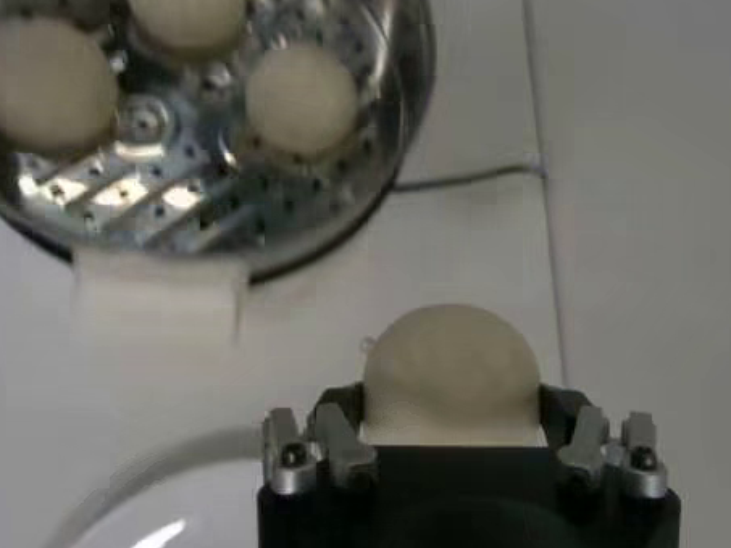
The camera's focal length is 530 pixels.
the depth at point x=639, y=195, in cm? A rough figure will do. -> 41
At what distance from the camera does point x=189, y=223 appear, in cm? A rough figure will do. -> 36
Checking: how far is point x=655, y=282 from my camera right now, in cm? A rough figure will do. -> 38
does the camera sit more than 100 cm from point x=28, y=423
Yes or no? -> no
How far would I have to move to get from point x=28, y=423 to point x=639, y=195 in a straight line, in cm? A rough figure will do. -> 52
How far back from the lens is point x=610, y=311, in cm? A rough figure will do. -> 44
